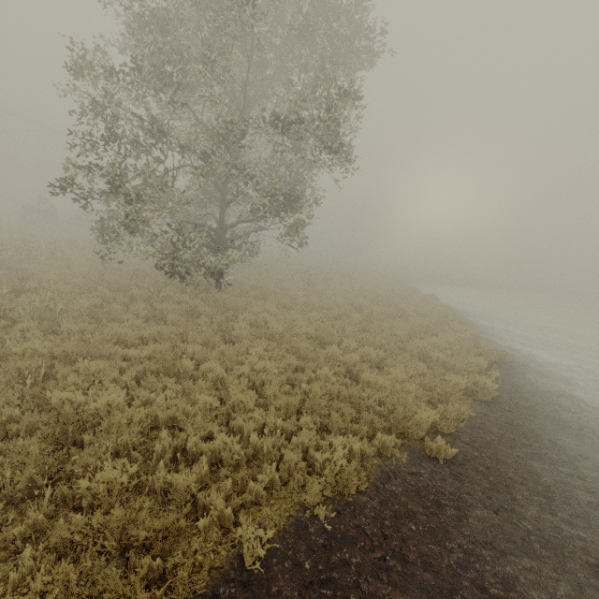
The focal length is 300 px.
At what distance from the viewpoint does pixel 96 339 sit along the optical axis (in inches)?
317

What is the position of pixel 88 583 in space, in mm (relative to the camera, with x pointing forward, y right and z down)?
(3031, -2136, 2875)

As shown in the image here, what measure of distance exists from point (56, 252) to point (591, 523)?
24532 millimetres

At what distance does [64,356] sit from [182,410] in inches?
139

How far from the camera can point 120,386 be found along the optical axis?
634 centimetres

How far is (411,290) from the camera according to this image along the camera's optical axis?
2759cm

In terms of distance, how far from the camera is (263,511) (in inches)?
170

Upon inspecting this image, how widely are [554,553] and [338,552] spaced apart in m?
3.31

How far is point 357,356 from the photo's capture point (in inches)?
364

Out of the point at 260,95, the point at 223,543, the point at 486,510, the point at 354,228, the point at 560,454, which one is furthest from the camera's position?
the point at 354,228

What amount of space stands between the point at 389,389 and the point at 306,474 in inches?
129

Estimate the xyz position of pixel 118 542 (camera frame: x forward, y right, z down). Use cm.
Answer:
(350, -212, 284)

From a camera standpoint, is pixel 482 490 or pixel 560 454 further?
pixel 560 454

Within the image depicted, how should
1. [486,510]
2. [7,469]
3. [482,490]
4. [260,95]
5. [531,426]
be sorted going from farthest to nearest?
[260,95], [531,426], [482,490], [486,510], [7,469]

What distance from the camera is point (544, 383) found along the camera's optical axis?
11.1m

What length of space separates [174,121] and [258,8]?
17.2ft

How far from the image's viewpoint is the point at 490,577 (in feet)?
12.9

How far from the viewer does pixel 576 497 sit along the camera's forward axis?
561 centimetres

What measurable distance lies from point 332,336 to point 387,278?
24.2 metres

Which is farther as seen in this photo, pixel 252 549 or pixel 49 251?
pixel 49 251

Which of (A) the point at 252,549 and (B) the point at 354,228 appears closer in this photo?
(A) the point at 252,549

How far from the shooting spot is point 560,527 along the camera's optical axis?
4.88m
